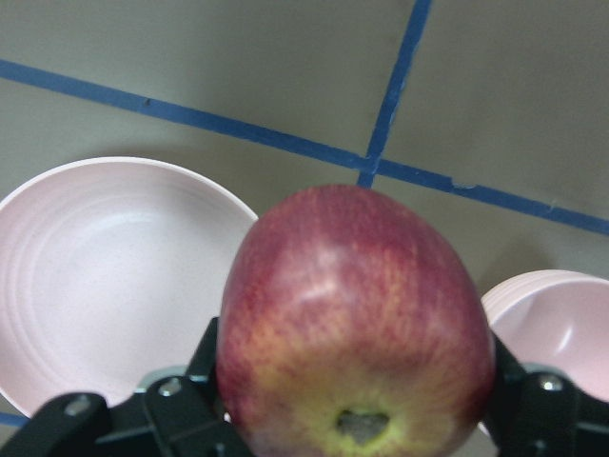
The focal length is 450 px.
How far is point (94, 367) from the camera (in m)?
0.296
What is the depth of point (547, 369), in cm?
11.0
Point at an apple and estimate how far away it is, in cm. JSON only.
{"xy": [356, 351], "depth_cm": 9.1}
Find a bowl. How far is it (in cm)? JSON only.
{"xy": [119, 247], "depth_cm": 27.6}
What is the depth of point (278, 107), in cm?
26.3
